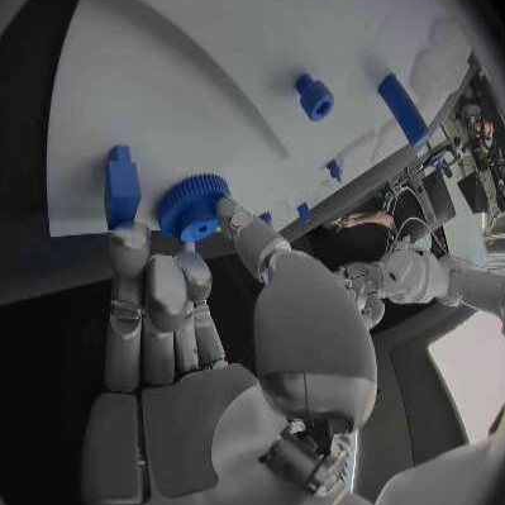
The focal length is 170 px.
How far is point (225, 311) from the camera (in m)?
0.73
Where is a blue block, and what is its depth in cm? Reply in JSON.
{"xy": [122, 191], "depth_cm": 5.3}
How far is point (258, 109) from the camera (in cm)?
6.4
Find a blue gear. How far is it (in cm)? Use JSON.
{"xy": [187, 211], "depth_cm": 11.2}
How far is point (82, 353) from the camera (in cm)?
29.2
